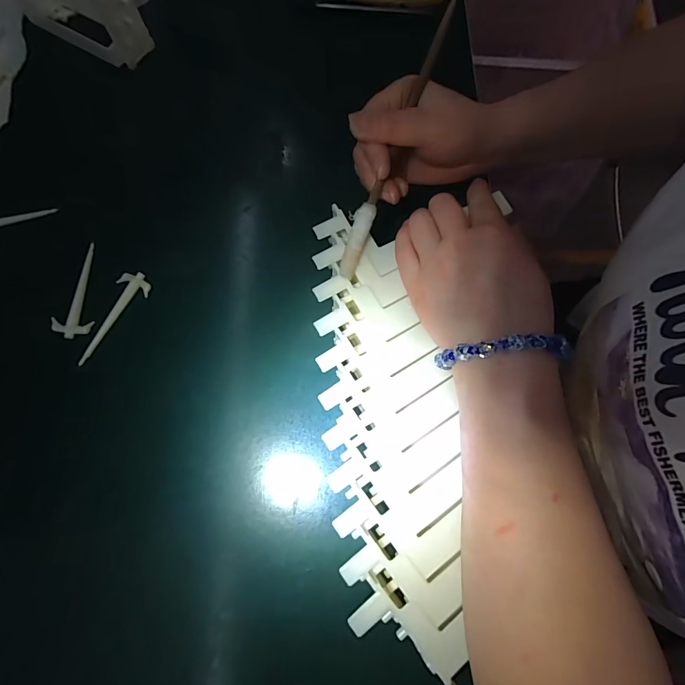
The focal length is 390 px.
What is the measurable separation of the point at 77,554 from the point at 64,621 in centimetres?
6.1

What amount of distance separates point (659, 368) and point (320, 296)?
19.8cm

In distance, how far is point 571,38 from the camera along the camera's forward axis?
84.0 cm

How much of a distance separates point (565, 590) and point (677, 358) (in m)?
0.121

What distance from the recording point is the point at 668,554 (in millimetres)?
189

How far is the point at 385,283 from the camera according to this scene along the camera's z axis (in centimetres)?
28.3

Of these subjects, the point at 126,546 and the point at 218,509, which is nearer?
the point at 126,546

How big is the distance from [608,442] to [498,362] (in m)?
0.090

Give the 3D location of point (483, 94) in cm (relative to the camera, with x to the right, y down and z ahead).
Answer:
(22.0, -38.8, 61.0)

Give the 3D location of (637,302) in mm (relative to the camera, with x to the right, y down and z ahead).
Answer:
(163, -22, 216)

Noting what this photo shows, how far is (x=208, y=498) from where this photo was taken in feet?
1.560

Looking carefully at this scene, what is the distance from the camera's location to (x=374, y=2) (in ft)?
1.365

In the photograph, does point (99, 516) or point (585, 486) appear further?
point (99, 516)

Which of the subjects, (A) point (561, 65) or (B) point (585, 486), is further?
(A) point (561, 65)

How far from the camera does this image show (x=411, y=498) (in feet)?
0.793

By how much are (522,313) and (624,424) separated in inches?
3.16

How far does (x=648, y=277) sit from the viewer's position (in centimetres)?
21.2

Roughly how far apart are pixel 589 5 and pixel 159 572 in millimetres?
1203

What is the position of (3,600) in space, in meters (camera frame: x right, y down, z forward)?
(-0.295, 0.224, 0.338)

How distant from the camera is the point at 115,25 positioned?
370 millimetres

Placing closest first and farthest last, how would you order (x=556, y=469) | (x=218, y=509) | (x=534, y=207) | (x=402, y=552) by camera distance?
1. (x=556, y=469)
2. (x=402, y=552)
3. (x=218, y=509)
4. (x=534, y=207)

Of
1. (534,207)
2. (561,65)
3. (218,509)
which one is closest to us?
(218,509)

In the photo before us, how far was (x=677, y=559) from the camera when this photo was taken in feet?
0.603
